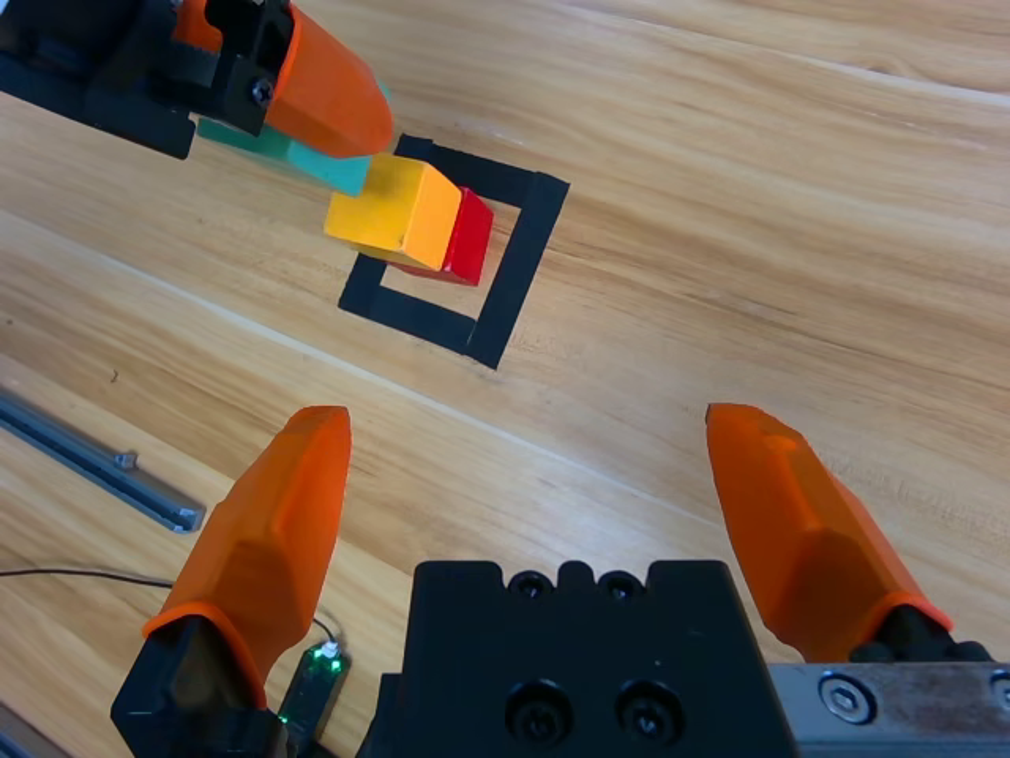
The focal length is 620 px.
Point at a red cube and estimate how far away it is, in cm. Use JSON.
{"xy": [471, 232], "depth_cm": 30.0}
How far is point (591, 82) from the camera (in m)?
0.31
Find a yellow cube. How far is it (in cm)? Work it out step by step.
Location: (401, 221)
Endpoints: (344, 194), (453, 225)
Apparent span = √((453 - 344)² + (225 - 194)²) = 113 px
Real span ≈ 4.9 cm
Distance = focal length × real span / apparent span = 620 × 4.9 / 113 = 26.9 cm
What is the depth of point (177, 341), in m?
0.38
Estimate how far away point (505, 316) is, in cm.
32.1
